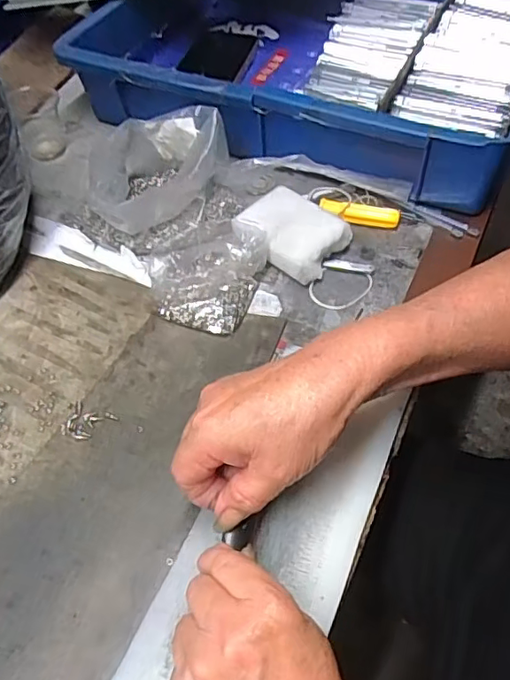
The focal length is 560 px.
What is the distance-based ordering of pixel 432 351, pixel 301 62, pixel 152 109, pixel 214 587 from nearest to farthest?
pixel 214 587 → pixel 432 351 → pixel 152 109 → pixel 301 62

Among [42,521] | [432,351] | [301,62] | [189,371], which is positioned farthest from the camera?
[301,62]

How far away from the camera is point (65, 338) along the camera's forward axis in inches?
16.85

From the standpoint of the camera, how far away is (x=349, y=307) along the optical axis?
43.2cm

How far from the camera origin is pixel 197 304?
428mm

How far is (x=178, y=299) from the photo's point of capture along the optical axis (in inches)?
16.89

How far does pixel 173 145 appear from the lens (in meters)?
0.511

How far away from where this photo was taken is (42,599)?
1.021ft

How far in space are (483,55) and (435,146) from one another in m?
0.143

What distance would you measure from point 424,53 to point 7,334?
0.422 m

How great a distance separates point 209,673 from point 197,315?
0.253 m

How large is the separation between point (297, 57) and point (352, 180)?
0.228 meters

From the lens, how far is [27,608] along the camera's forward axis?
0.308 m

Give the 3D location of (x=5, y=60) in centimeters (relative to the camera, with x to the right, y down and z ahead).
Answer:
(-25.7, -28.7, 61.5)

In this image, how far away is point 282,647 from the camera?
0.233 meters

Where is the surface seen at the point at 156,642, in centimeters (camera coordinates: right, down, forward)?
(-5.2, 16.1, 28.7)

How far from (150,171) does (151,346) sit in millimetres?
199

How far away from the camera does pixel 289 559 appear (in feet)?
1.012

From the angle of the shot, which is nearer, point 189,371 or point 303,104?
point 189,371

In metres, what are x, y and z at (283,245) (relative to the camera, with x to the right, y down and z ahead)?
(0.024, -0.073, 0.450)

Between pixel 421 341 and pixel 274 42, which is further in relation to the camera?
pixel 274 42

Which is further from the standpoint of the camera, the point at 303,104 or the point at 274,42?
the point at 274,42

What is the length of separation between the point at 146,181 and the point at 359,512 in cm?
35.9
